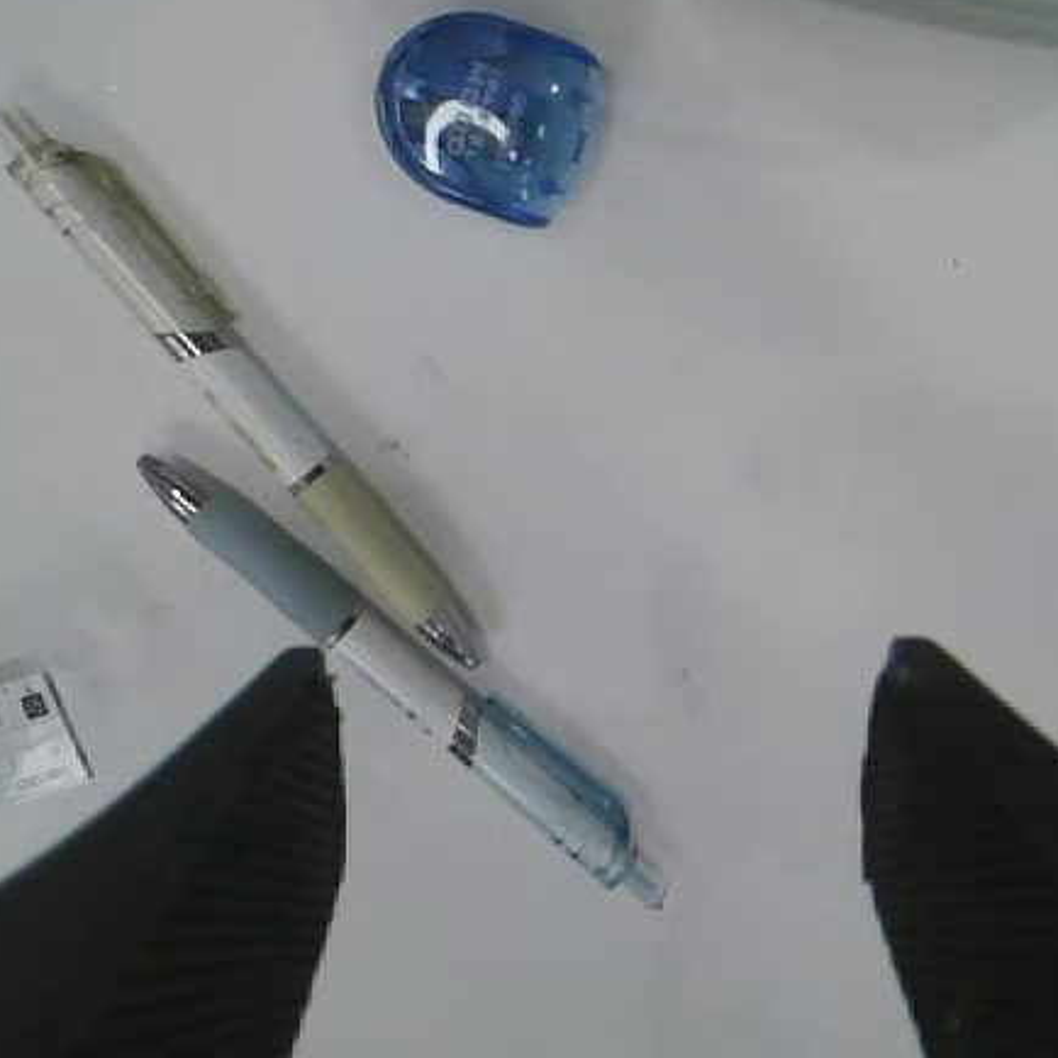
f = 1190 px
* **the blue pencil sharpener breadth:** 4 cm
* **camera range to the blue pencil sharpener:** 23 cm
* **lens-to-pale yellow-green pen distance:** 24 cm
